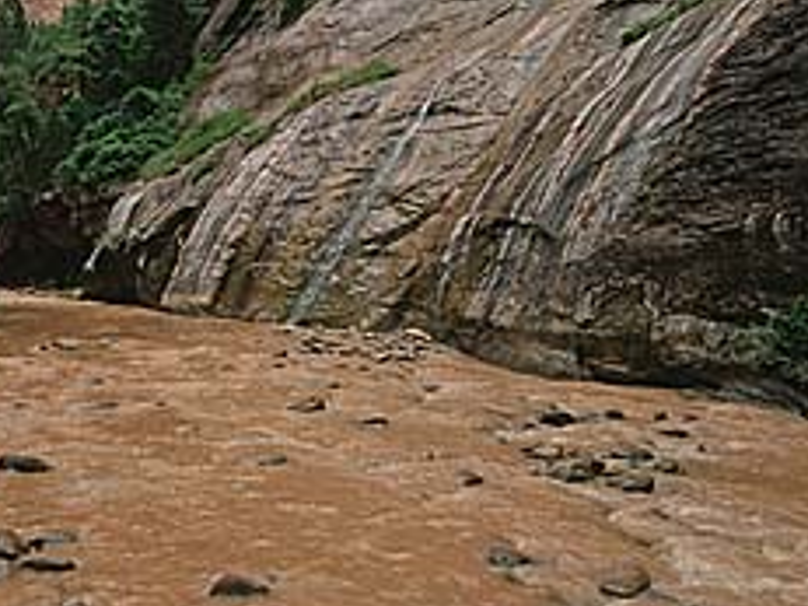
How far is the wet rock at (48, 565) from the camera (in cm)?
341.2
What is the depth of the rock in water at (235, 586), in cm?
319.9
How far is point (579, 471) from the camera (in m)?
4.828
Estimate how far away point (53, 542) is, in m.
3.715
